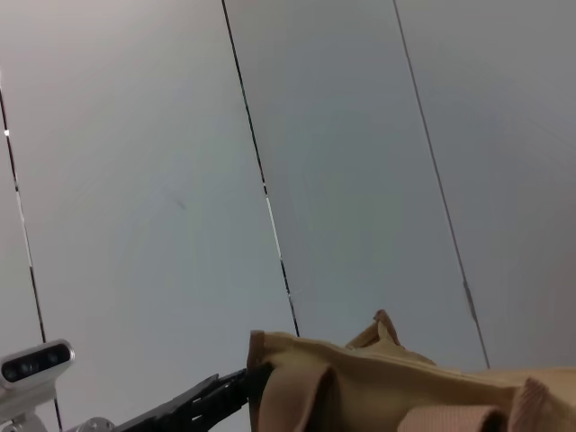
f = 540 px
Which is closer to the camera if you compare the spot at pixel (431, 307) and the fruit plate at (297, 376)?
I can't answer that: there isn't a fruit plate in the photo.
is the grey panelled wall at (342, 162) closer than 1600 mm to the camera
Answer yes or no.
Yes
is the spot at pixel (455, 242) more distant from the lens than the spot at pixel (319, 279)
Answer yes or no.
No
